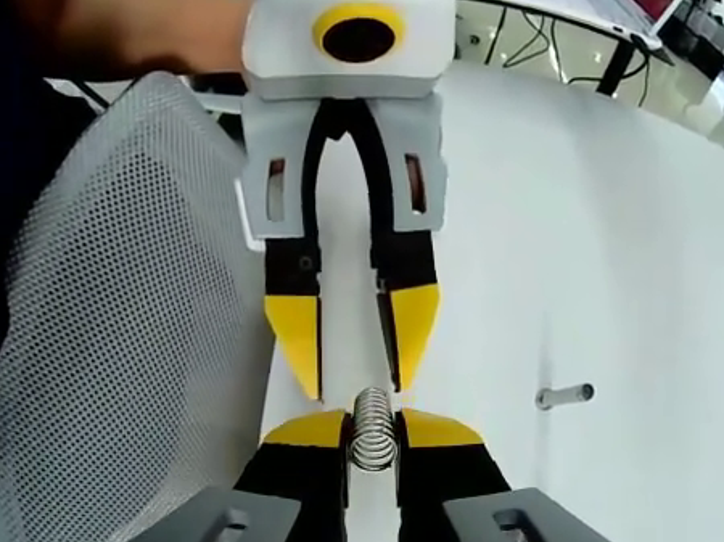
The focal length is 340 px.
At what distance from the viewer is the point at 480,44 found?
172.8cm

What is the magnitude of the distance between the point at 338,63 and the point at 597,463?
1.017ft

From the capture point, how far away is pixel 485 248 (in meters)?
0.274

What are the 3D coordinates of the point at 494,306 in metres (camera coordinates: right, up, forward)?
(0.103, -0.028, 0.252)

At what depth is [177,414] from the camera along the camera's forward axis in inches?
7.78

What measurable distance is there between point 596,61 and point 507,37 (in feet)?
2.305

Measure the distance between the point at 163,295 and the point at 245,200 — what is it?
0.111 meters

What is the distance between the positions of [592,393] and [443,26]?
20.7 centimetres

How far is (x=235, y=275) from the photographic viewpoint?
24.2cm

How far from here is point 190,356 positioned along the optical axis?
8.29 inches

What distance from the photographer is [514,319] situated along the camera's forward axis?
24.6 centimetres

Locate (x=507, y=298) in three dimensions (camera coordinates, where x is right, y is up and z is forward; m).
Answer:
(0.116, -0.022, 0.254)

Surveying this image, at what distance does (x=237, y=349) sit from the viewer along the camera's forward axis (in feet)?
0.789

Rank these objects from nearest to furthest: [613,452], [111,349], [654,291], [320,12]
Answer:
[320,12] < [111,349] < [613,452] < [654,291]

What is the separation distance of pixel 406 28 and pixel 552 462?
0.907 feet

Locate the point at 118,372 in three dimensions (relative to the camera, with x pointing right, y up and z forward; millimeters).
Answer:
(-145, -61, 159)

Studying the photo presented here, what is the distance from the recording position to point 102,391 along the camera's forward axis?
0.487 ft

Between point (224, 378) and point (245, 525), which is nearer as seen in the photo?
point (245, 525)

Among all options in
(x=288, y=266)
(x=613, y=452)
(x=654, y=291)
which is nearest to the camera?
(x=288, y=266)

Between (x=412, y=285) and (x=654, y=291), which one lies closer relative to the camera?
(x=412, y=285)

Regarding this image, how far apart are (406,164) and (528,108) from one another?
1.074 feet

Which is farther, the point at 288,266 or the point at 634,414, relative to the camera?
the point at 634,414

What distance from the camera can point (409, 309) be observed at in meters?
0.139
